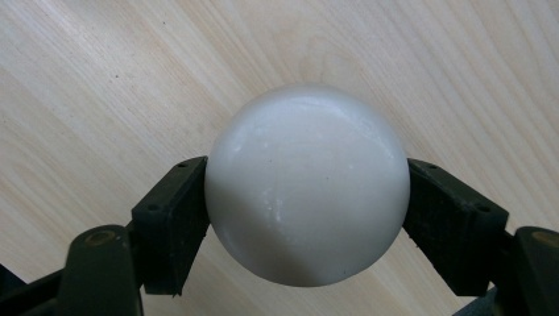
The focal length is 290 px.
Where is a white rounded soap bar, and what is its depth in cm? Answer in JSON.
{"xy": [307, 174], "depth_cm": 7.3}
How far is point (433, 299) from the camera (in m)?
0.22
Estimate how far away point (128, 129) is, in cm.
17.9
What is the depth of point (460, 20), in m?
0.17
